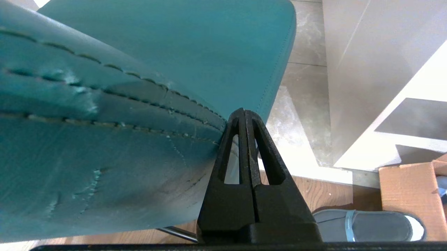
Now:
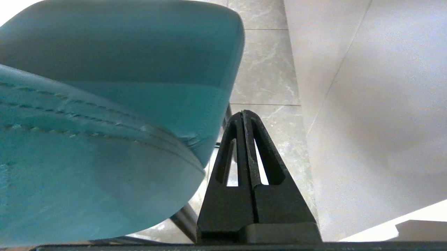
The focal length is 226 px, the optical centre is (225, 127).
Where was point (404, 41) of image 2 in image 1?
out of view
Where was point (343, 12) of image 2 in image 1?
out of view
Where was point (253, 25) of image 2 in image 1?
out of view
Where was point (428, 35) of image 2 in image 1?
out of view
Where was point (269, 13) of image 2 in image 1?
out of view
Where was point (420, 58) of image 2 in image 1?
out of view
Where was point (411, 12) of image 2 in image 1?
out of view
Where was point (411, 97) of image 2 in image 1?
out of view
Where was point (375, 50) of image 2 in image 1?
out of view
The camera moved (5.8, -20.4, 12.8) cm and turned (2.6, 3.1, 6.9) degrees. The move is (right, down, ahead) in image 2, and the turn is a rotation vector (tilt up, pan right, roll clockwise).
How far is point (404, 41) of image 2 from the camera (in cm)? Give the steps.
Same point in image 1: out of view, so can't triangulate
Estimated depth ≈ 28.0 cm
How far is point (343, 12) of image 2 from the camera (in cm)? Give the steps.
Same point in image 1: out of view, so can't triangulate
Estimated depth ≈ 45.4 cm
